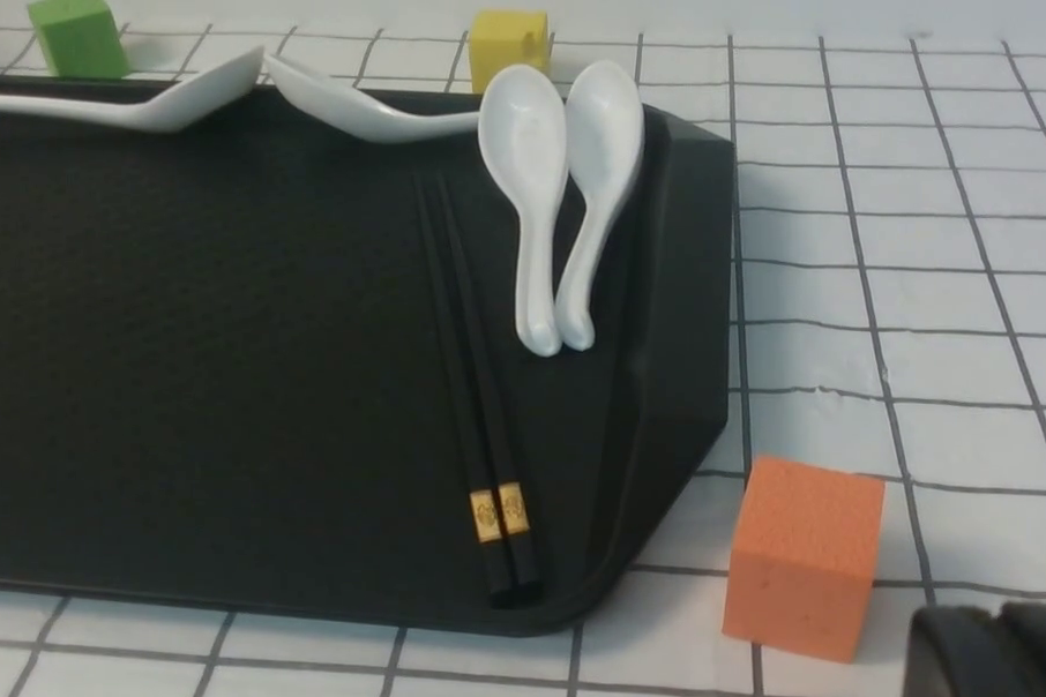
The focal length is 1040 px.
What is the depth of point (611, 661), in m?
0.281
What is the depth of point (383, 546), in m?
0.306
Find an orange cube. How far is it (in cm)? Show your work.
Location: (804, 557)
Edges: (785, 650), (822, 468)
Span in the image = sqrt((822 - 785)^2 + (650 - 468)^2) = 186 px
True span ≈ 5.0 cm
Depth = focal length * true span / span in the image = 1040 * 5.0 / 186 = 28.0 cm
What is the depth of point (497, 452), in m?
0.329
